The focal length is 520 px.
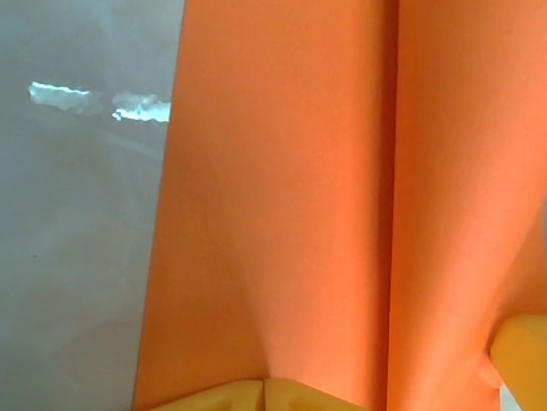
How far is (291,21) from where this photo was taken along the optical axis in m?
0.073

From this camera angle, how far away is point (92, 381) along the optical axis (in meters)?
0.071

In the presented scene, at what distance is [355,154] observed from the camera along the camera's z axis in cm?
8.7

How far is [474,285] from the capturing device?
96 millimetres

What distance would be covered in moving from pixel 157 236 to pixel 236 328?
0.022 metres

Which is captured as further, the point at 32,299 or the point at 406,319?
the point at 406,319

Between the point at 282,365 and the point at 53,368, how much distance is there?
4.0 cm

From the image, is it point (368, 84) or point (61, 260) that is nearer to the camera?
point (61, 260)

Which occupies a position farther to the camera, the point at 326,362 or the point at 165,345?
the point at 326,362

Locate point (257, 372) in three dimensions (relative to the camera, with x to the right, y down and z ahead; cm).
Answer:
(-0.3, 2.9, 8.8)

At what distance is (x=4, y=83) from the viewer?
5.4 cm

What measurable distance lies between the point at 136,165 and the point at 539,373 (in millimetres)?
86

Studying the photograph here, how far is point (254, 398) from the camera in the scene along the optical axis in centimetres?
8.1

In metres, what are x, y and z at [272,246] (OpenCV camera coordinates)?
(0.000, 0.007, 0.082)

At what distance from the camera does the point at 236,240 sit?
0.078 metres

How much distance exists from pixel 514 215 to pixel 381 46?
0.038 m

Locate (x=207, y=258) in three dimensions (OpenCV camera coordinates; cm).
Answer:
(-1.0, 0.8, 7.6)

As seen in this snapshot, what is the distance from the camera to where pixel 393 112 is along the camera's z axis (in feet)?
0.295

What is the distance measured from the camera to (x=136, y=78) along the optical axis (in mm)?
62

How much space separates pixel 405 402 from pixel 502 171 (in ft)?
0.162
